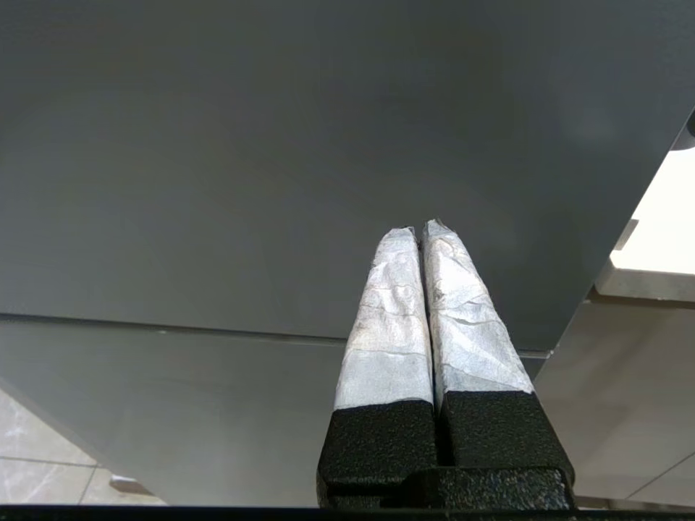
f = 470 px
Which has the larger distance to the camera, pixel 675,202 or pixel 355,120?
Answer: Pixel 675,202.
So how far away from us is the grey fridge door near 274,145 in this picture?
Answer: Roughly 27.3 cm.
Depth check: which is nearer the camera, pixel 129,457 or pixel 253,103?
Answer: Pixel 253,103.
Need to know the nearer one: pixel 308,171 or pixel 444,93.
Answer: Pixel 444,93.
